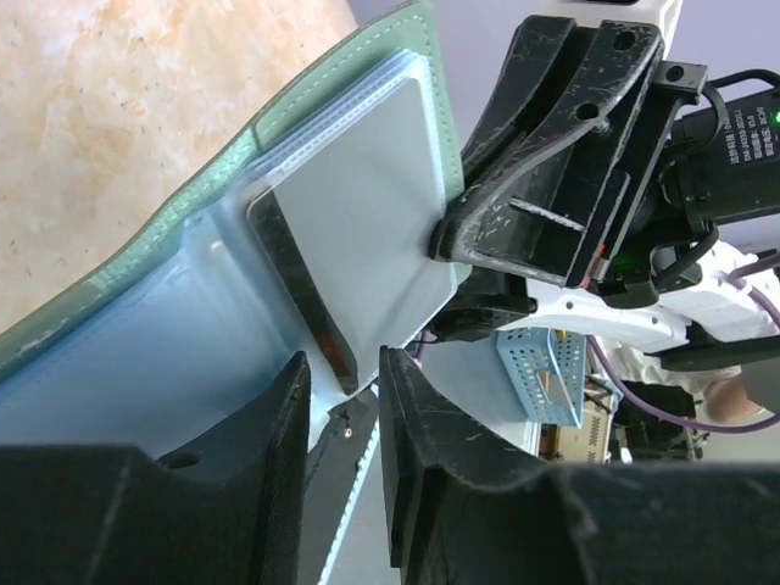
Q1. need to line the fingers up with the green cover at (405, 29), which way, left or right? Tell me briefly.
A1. My answer: right.

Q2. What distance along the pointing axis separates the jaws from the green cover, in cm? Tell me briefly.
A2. Still 4.5 centimetres.

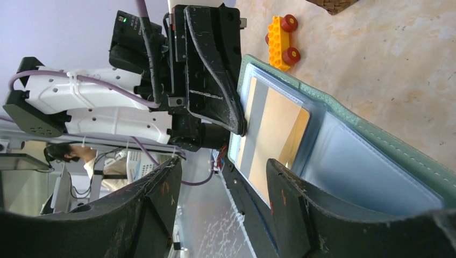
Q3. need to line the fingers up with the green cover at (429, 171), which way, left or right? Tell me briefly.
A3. My answer: right.

